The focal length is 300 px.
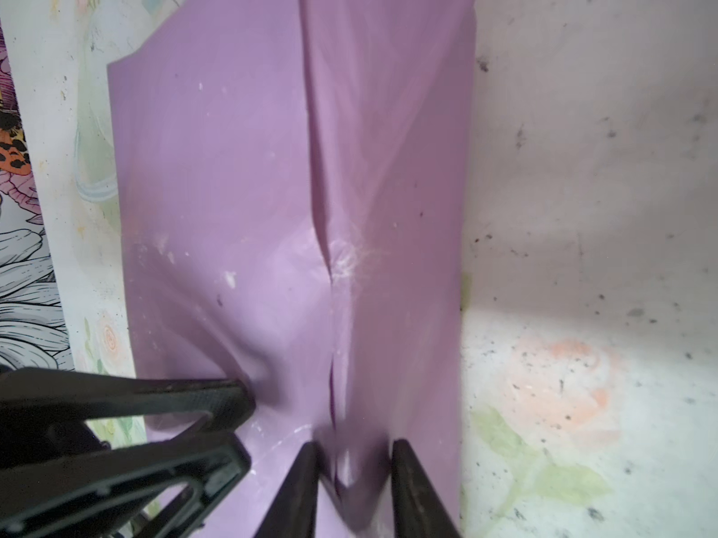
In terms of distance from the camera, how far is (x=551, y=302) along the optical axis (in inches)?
4.66

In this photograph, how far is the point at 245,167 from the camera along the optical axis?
0.088 metres

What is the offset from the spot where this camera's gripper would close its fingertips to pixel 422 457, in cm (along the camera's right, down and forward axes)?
(2.5, 0.9, 1.5)

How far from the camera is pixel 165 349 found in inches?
5.08

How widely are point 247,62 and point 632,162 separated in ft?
0.405

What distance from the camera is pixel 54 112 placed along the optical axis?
36.5cm

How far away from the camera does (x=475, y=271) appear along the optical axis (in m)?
0.132

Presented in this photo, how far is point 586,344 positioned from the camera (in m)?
0.114

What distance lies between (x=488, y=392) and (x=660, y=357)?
0.060 meters

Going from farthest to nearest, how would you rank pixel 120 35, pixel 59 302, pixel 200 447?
pixel 59 302, pixel 120 35, pixel 200 447

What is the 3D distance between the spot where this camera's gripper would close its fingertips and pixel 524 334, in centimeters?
8.3

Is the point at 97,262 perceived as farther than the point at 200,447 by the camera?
Yes

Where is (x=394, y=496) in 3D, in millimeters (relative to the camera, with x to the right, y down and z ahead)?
(10, 59, 80)

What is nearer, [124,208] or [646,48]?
[646,48]

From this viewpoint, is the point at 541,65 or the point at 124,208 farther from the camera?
the point at 124,208

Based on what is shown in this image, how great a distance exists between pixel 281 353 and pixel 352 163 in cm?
5.6

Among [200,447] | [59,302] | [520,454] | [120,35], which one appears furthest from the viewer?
[59,302]

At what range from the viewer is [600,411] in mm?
114

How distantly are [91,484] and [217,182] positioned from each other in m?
0.081

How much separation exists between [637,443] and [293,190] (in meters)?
0.146

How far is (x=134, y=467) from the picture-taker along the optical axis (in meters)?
0.073

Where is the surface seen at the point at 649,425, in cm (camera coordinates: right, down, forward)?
(10.4, 5.2, 10.6)

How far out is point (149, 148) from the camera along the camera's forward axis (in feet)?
0.388

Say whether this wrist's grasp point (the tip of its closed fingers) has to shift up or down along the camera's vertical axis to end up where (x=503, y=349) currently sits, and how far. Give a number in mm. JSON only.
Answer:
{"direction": "up", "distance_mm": 22}

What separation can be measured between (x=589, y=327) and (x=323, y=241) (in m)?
0.106

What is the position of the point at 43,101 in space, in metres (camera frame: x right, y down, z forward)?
(-0.388, -0.193, 0.378)

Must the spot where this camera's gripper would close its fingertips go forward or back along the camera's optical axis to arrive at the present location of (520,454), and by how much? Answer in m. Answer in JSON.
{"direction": "forward", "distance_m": 0.039}
